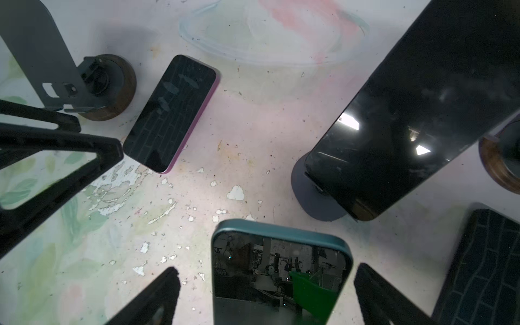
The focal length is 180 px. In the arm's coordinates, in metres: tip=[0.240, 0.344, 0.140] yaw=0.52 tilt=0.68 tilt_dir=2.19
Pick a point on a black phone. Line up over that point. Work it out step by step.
Black phone: pixel (156, 140)
Spot straight below the gripper: (262, 273)
Gap right in the image ≈ -0.148 m
Gap up in the image ≈ 0.114 m
Image right, in the arm's axes = (cos(yaw), sin(yaw)) = (cos(0.52), sin(0.52)) = (0.868, 0.497)
Image up, in the arm's axes = (-sin(yaw), cos(yaw)) = (-0.497, 0.868)
Move = gap right × image right + gap up × image up = -0.148 × (0.868, 0.497) + 0.114 × (-0.497, 0.868) = (-0.185, 0.025) m
New position = tip + move = (0.240, 0.344) + (-0.185, 0.025) = (0.055, 0.369) m
Distance to move = √((-0.185)² + 0.025²) = 0.187 m
Lined up to begin with (within 0.02 m)? 0.187 ≥ 0.02, so no
